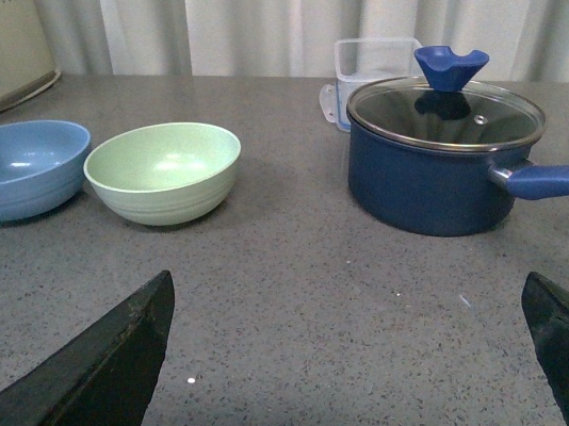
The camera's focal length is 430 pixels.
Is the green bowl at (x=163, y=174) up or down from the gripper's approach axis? down
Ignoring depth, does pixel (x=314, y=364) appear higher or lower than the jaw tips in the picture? lower
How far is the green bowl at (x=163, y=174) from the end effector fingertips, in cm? ~35.5 cm
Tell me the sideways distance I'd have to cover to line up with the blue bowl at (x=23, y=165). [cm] left by 29.7 cm
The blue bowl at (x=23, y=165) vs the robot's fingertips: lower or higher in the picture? higher
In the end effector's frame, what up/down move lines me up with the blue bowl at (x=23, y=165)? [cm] down by 12.7 cm
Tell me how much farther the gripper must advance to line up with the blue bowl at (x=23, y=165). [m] ~0.307 m
